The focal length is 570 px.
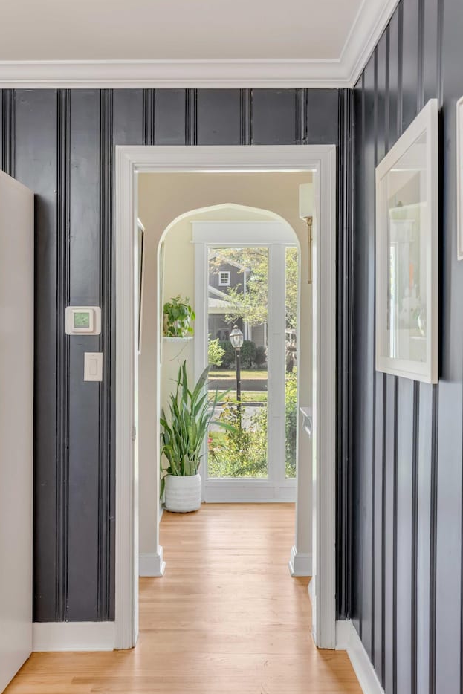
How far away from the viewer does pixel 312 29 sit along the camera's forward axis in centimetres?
229

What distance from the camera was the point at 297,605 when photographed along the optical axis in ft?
10.2

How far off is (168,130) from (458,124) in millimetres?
1623

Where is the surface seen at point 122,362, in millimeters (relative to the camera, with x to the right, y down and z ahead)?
(-504, 71, 2660)

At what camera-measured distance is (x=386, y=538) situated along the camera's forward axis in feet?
6.85

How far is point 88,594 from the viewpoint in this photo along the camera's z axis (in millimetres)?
2677

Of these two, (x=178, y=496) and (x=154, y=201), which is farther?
(x=178, y=496)

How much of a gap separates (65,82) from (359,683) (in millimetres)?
2938

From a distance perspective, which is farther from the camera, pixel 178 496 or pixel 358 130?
pixel 178 496

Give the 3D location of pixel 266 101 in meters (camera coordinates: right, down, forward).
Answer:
(0.16, -1.14, 2.65)

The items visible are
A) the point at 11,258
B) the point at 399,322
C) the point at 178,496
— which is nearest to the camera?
the point at 399,322

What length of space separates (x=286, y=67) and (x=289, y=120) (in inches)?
8.8

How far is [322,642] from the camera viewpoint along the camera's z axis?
267 cm

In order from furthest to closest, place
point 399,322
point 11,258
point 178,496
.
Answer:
point 178,496
point 11,258
point 399,322

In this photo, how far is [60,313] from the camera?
2.68 m

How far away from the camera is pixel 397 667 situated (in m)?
1.92

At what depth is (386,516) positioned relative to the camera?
2079mm

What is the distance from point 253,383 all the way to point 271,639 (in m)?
2.52

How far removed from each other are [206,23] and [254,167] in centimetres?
65

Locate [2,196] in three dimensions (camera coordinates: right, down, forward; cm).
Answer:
(-92, -60, 230)

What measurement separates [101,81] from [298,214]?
154 cm

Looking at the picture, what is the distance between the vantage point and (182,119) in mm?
2661

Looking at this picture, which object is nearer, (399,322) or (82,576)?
(399,322)
